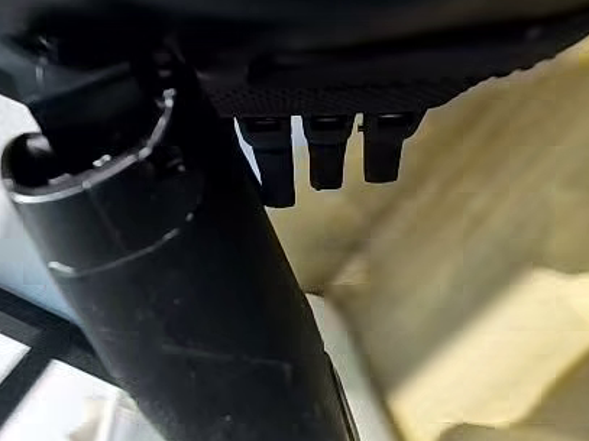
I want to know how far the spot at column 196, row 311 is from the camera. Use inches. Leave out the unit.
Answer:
2.5
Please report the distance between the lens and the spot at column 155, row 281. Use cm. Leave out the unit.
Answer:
5.9
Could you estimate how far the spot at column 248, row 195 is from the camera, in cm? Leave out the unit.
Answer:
6.9
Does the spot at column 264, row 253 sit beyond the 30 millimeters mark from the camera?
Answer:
yes
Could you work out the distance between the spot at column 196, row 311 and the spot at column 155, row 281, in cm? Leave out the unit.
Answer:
0.8
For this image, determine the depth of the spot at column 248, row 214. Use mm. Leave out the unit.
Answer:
68
